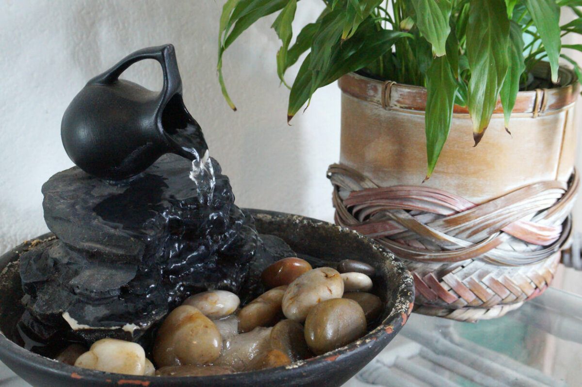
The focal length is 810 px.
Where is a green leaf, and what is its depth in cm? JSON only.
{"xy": [342, 61], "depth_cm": 57.8}
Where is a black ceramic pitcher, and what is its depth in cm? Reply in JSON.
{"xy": [130, 121], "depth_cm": 50.6}
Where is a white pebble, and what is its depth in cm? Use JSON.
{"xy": [114, 357], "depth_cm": 45.7}
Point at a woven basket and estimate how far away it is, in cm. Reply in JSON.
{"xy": [460, 235], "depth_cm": 60.0}
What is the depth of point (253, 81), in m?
0.763
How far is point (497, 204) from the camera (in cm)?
58.8
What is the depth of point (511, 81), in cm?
52.8
